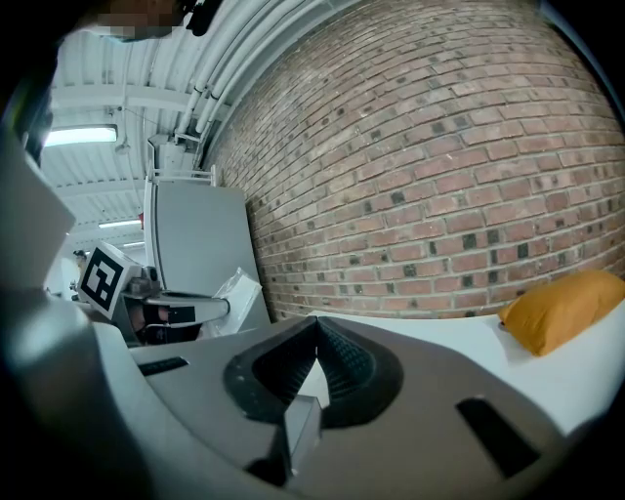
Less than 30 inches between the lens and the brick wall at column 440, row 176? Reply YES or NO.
YES.
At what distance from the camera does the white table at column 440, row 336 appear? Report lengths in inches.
11.5 inches.
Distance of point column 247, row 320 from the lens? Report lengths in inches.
29.1 inches.
